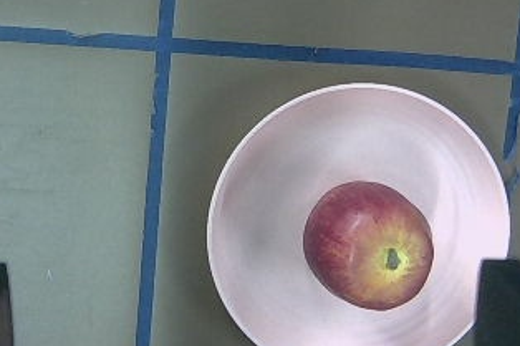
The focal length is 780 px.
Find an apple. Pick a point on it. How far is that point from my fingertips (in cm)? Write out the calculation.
Where the fingertips would meet: pixel (241, 282), depth: about 15.9 cm
Apple: pixel (366, 249), depth: about 45.1 cm
Forward = object depth - fingertip depth = 45.1 - 15.9 = 29.2 cm
Right of the fingertips: about 9.4 cm
Down from the fingertips: about 5.1 cm
Distance = sqrt(forward^2 + right^2 + down^2) = sqrt(29.2^2 + 9.4^2 + 5.1^2) = 31.1 cm
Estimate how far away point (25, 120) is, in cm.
51.2
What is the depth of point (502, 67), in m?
0.517
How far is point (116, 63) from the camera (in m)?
0.510
